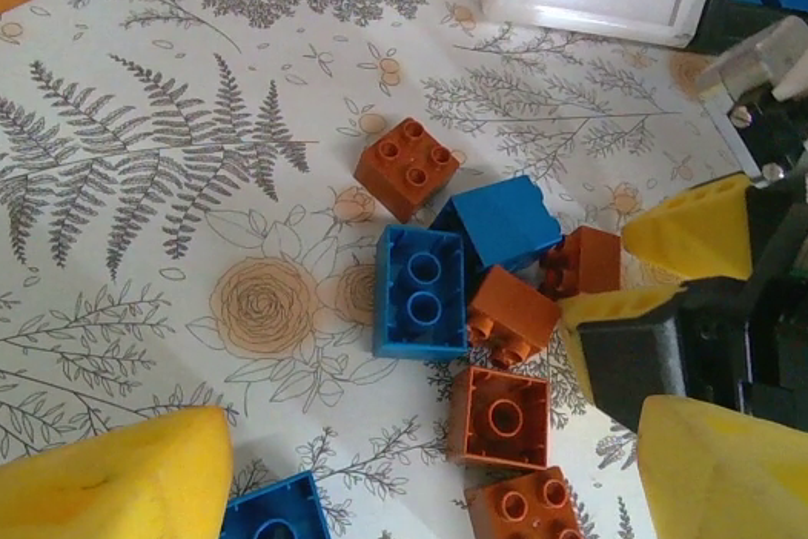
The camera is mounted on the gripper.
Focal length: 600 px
How much farther forward along the approach axis is the blue brick near x=280, y=535 than the fingertips? Measure in centimeters. Approximately 5.0 centimetres
Determine the lateral and vertical displacement of the end effector required to align it with the blue brick near x=280, y=535 in the gripper's frame. Measure in centimeters. Left by 4.5 centimetres, then down by 9.5 centimetres
